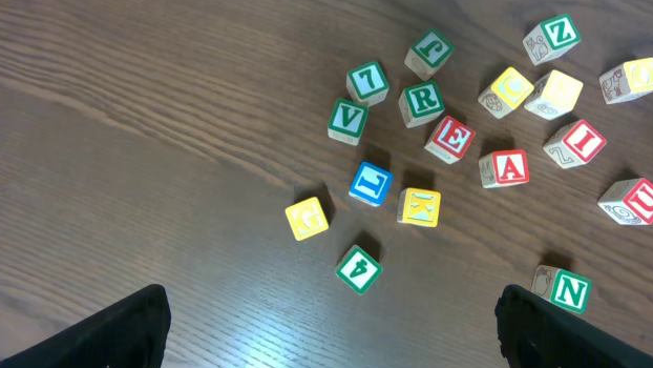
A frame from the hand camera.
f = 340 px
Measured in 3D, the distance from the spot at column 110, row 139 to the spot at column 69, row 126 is 2 inches.
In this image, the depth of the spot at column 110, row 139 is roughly 13 inches.
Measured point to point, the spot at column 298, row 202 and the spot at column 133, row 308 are 10 inches apart.
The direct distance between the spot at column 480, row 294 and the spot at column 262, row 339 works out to 8 inches.
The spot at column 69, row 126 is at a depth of 13 inches.
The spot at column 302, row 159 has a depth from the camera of 13 inches.
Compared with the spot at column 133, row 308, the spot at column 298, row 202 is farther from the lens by 10 inches.
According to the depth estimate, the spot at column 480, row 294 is 12 inches from the camera.
